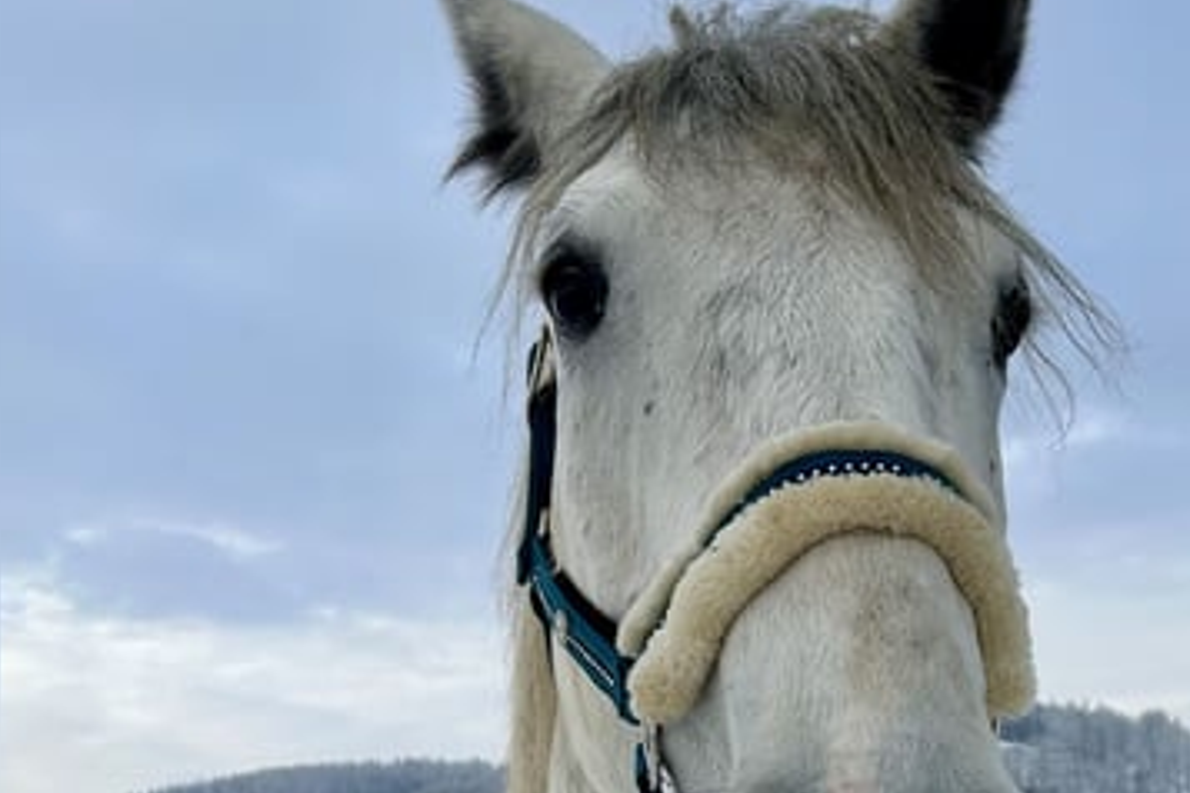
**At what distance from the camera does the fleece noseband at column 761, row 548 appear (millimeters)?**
Estimated at 779 mm.

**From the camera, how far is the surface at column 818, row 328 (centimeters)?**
Depth: 83.6 cm.

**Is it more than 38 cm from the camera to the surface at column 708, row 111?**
yes

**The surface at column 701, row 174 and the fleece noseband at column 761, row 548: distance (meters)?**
Roughly 0.240 m.

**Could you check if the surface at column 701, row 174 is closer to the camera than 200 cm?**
yes

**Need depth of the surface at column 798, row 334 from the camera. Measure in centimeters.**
I'd estimate 83.6 cm.

